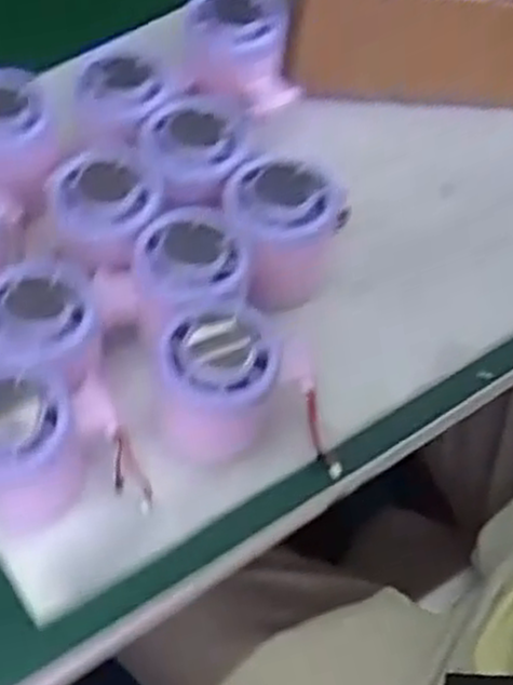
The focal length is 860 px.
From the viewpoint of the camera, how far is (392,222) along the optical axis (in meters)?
0.515

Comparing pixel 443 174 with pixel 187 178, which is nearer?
pixel 187 178

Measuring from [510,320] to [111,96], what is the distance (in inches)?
9.39

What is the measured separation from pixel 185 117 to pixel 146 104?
22 millimetres

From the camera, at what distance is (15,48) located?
35.46 inches

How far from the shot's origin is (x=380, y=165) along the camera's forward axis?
0.540 meters

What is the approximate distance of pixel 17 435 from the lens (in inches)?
13.85

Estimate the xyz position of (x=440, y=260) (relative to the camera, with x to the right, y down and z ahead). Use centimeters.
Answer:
(9.7, -4.0, 50.3)

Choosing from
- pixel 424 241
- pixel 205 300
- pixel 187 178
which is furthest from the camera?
pixel 424 241

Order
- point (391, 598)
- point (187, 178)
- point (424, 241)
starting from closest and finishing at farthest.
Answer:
point (187, 178), point (424, 241), point (391, 598)

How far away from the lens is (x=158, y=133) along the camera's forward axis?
0.464m

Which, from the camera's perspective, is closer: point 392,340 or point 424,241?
point 392,340

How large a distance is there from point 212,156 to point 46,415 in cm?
16.9

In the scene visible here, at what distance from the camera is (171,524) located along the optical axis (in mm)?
398

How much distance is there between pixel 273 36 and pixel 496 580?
13.44 inches

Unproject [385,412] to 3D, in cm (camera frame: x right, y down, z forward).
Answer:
(6.3, 3.6, 44.0)

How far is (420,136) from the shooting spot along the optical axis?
556 millimetres

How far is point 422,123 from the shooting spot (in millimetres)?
560

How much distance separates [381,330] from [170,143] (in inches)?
5.63

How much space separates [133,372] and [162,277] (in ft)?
0.205

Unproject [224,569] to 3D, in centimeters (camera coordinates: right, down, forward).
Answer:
(-1.5, 10.8, 39.8)

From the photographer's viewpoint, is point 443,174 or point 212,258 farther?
point 443,174

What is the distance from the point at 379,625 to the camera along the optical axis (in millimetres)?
536
